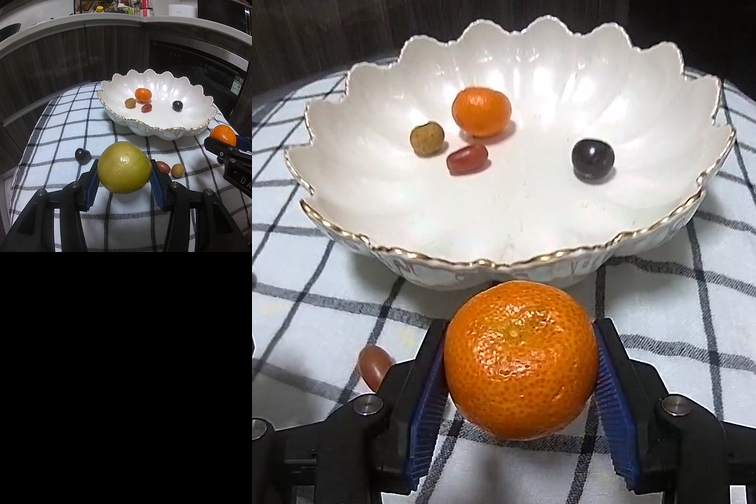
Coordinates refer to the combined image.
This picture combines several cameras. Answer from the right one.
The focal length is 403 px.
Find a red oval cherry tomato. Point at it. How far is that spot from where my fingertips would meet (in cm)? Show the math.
Where the fingertips would meet: pixel (523, 332), depth ~ 12.9 cm
Red oval cherry tomato: pixel (468, 160), depth ~ 27.8 cm
Forward = object depth - fingertip depth = 27.8 - 12.9 = 14.9 cm
Right of the fingertips ~ -3.7 cm
Down from the fingertips ~ -7.9 cm
Distance = sqrt(forward**2 + right**2 + down**2) = sqrt(14.9**2 + (-3.7)**2 + (-7.9)**2) = 17.3 cm
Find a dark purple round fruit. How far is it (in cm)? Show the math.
Location: (593, 159)
Edge pixels: (593, 139), (593, 184)
Size in pixels = 184 - 139 = 45 px
Physical size ~ 3.0 cm
Depth = focal length * physical size / size in pixels = 403 * 3.0 / 45 = 26.9 cm
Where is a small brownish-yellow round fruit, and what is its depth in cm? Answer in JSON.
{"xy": [427, 137], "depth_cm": 29.3}
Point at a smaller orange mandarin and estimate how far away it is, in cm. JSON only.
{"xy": [481, 111], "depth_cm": 29.3}
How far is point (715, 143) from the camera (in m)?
0.203
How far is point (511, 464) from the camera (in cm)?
15.1
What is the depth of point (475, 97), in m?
0.293
